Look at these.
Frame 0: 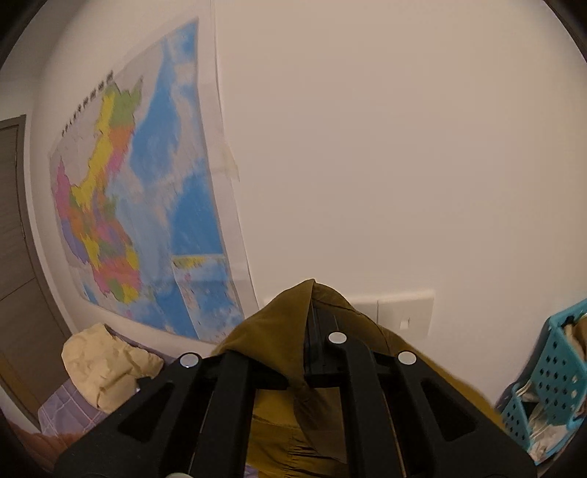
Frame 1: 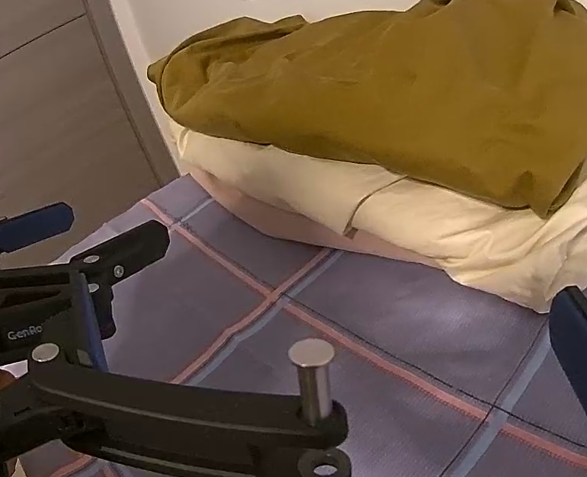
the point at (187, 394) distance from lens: 3.2 in.
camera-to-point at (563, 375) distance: 7.7 in.
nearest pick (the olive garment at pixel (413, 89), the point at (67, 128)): The olive garment at pixel (413, 89).
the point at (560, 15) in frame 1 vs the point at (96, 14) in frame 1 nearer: The point at (560, 15) in frame 1.
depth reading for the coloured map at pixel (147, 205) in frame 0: 12.6 in.
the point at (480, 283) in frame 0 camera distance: 8.9 in.
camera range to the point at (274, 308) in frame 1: 12.5 in.
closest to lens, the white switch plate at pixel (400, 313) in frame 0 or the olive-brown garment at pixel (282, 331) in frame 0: The olive-brown garment.
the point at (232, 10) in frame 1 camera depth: 32.2 in.
